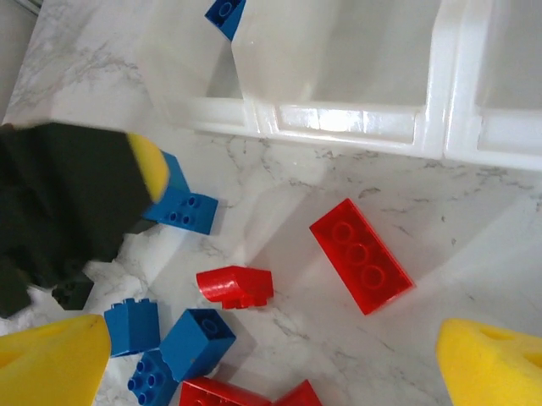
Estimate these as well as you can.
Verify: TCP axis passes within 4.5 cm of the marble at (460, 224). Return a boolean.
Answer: False
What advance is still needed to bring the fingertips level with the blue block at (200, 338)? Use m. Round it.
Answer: Something like 0.10 m.
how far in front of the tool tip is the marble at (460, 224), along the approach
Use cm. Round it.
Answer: Something like 10 cm.
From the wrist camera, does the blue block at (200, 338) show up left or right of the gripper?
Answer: Left, no doubt.
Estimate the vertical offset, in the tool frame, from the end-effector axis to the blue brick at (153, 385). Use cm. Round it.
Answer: It's 15 cm down in the gripper's frame.
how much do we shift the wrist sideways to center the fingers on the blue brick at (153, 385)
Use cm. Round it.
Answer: Something like 9 cm left.
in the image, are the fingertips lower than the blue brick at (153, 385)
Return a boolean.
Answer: False.
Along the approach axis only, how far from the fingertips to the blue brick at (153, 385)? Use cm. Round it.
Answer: Looks like 10 cm.
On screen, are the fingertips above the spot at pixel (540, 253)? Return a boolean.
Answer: False.
